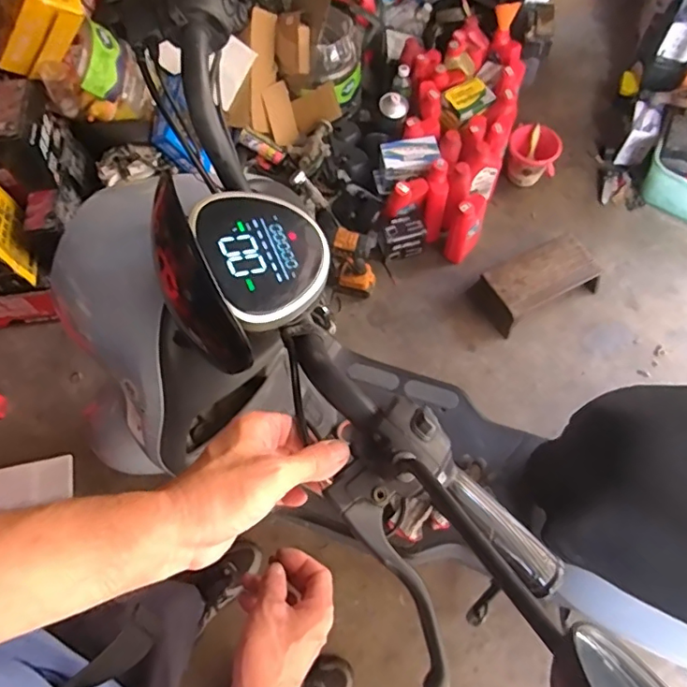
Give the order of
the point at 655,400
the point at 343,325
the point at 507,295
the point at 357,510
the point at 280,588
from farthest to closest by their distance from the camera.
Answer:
the point at 343,325
the point at 507,295
the point at 655,400
the point at 280,588
the point at 357,510

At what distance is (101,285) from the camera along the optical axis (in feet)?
2.337

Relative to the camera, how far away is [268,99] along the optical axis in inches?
64.75

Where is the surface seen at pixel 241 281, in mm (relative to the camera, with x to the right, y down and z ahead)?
(-82, -50, 430)

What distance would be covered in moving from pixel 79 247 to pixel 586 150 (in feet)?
5.708

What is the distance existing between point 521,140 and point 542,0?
0.587m

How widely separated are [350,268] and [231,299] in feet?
3.960

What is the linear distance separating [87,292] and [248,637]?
1.649ft

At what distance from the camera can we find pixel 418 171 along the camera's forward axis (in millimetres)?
1580

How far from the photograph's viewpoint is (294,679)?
15.24 inches

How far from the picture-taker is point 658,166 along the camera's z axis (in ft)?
5.394

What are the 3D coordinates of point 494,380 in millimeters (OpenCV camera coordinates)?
(432, 106, 1534)

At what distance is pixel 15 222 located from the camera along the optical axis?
138.7 cm

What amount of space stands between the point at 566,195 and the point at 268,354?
1.567m

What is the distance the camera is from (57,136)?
143.9 centimetres

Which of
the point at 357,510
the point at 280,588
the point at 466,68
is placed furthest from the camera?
the point at 466,68

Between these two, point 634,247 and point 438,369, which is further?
point 634,247

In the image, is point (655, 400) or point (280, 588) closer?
point (280, 588)

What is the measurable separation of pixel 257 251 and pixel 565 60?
2.096m

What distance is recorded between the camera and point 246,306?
424 mm

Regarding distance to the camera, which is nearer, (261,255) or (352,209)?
(261,255)

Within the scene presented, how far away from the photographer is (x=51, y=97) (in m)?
1.414

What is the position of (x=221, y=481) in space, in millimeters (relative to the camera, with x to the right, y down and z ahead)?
(-73, 82, 319)
